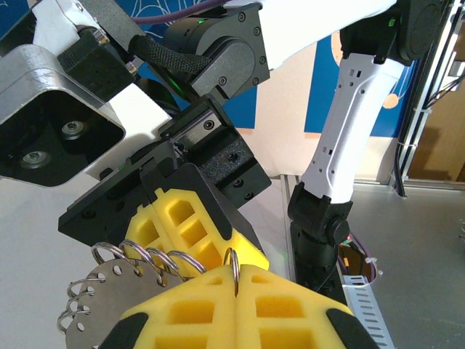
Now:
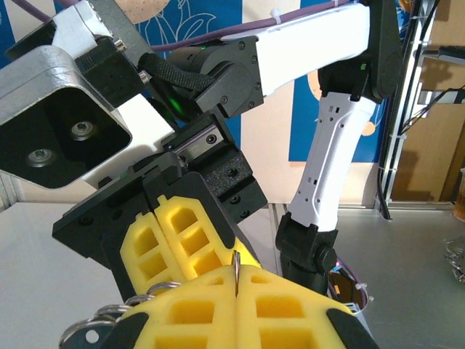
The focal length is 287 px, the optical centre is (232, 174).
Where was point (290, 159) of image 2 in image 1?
[305, 130]
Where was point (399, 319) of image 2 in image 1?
[408, 294]
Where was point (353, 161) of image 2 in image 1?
[372, 134]
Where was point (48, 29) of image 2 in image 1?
moved
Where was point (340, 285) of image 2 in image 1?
[349, 258]
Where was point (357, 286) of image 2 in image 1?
[367, 260]
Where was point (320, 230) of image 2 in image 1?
[332, 202]
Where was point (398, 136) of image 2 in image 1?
[422, 110]
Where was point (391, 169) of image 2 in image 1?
[411, 145]
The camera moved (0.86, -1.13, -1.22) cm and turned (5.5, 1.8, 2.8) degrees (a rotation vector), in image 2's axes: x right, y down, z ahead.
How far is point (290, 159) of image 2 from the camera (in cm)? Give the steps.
In image 1: (305, 130)
Lens distortion: small
Corrected for the turn = (305, 130) rotated by (-5.5, -1.8, -2.8) degrees = (293, 155)
Disparity in y = 155 − 159 = -4 px, too small to triangulate
Depth ≈ 73.6 cm
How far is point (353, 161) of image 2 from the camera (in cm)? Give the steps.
In image 1: (372, 134)
Lens distortion: small
Corrected for the turn = (372, 134) rotated by (-5.5, -1.8, -2.8) degrees = (358, 156)
Disparity in x = 358 − 353 = 5 px, too small to triangulate
Depth ≈ 72.6 cm
